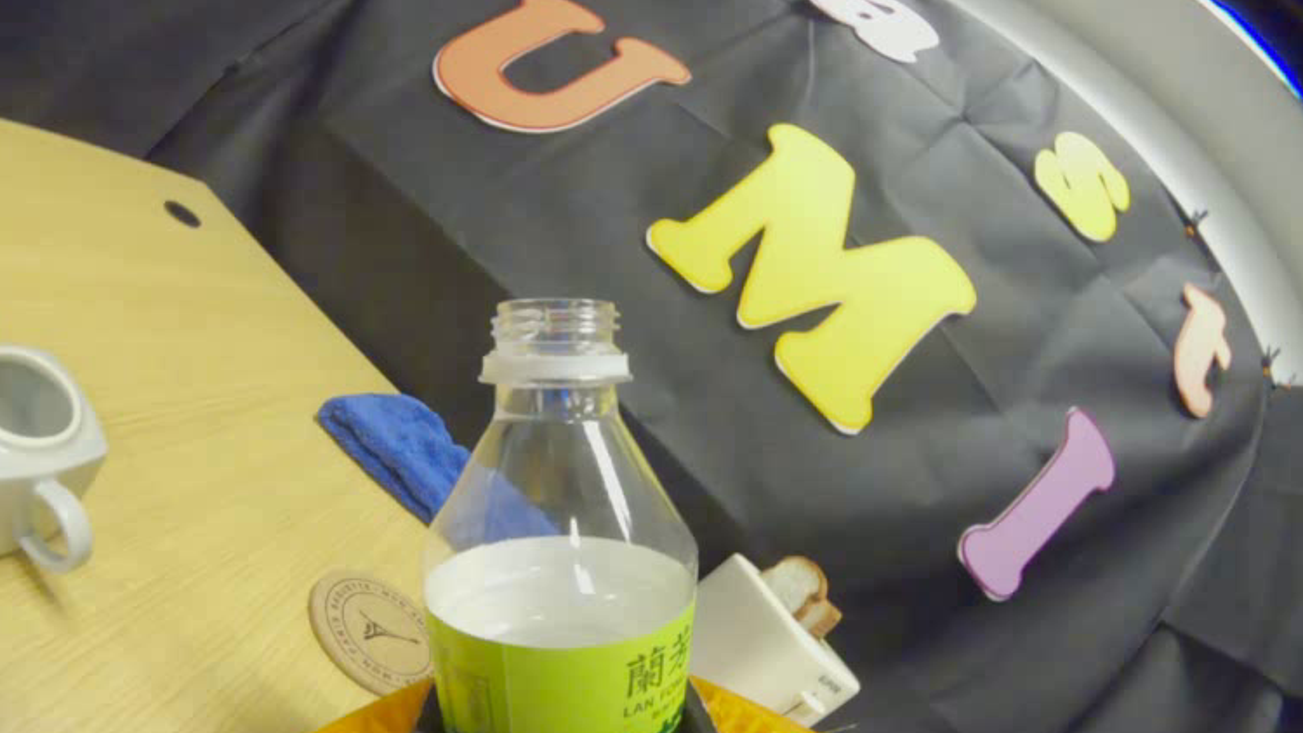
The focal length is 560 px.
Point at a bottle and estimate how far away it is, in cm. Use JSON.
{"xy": [563, 558], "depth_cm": 9.8}
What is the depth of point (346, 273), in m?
0.70
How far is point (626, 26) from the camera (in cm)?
68.2
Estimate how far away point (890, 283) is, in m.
0.62
